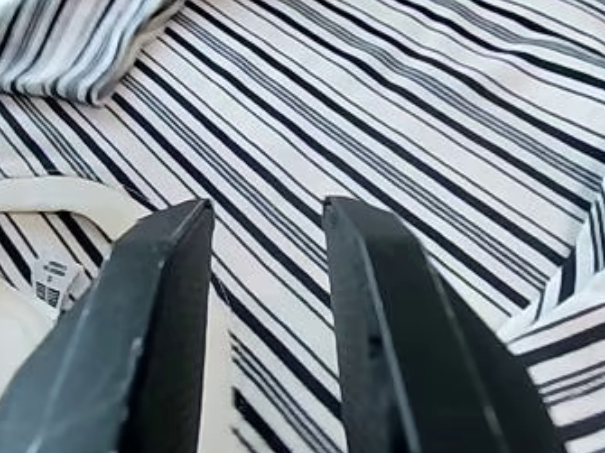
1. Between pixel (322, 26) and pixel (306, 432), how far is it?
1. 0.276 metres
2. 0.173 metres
2
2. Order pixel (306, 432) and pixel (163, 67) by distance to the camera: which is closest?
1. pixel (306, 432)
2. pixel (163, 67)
1
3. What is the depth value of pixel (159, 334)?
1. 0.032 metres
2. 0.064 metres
2
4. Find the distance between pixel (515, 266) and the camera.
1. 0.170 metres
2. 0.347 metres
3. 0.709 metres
1
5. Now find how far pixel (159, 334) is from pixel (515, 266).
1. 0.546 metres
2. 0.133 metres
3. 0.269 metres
2
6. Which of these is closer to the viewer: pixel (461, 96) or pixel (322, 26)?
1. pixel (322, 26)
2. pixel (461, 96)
2
